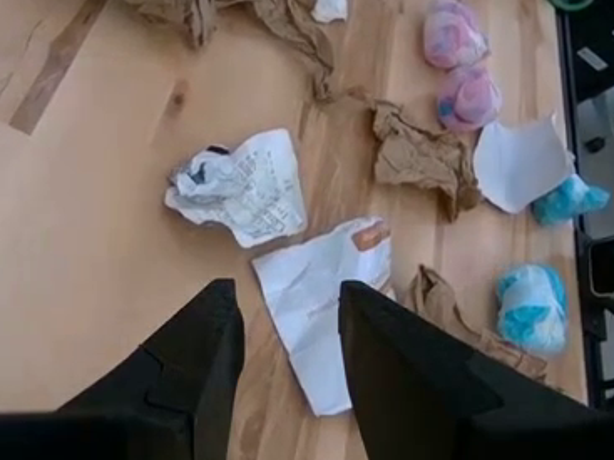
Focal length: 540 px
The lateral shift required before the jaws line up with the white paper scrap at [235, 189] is 0.5 inches to the left.
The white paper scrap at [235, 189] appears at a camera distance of 9.6 inches.
